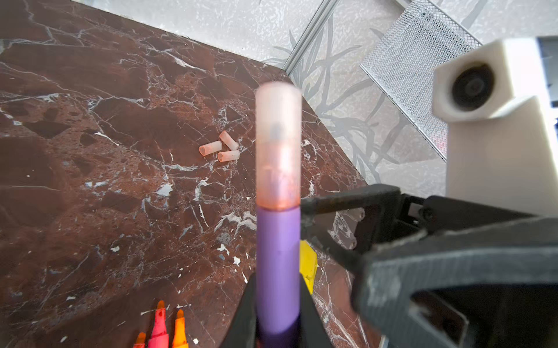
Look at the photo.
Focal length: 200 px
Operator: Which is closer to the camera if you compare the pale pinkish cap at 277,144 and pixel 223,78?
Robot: pale pinkish cap at 277,144
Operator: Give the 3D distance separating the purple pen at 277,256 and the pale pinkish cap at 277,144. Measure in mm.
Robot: 32
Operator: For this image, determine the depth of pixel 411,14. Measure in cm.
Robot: 48.1
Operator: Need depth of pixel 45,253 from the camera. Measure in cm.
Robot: 16.4
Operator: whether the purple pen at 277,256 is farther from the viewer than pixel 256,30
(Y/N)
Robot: N
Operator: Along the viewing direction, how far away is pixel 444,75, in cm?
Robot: 11.1
